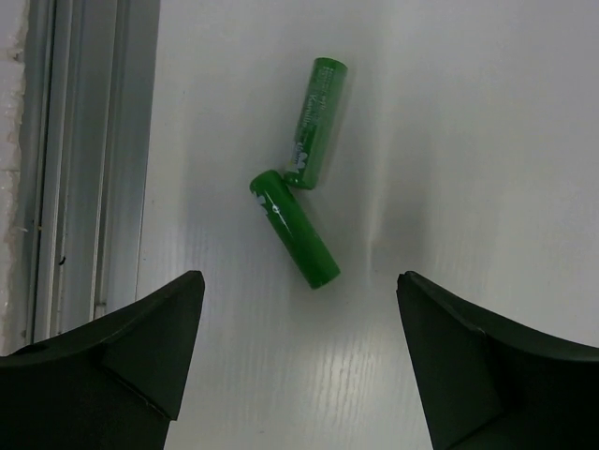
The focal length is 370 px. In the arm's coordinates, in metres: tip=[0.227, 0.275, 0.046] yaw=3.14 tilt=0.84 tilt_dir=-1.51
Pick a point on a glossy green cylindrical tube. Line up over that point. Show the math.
Glossy green cylindrical tube: at (290, 222)
Going straight down, the gripper lands at: (307, 268)
Offset right in the image ≈ -0.008 m
Offset up in the image ≈ 0.024 m
Image right, in the arm's axes = (cos(yaw), sin(yaw)) = (cos(3.14), sin(3.14)) = (-1.000, 0.002)
Image up, in the arm's axes = (-sin(yaw), cos(yaw)) = (-0.002, -1.000)
Move = offset right × image right + offset up × image up = -0.008 × (-1.000, 0.002) + 0.024 × (-0.002, -1.000) = (0.008, -0.024) m
New position = tip + move = (0.227, 0.275) + (0.008, -0.024) = (0.235, 0.251) m
Length of the move = √(0.008² + (-0.024)²) = 0.025 m
Lined up to begin with (within 0.02 m)? 0.025 ≥ 0.02, so no
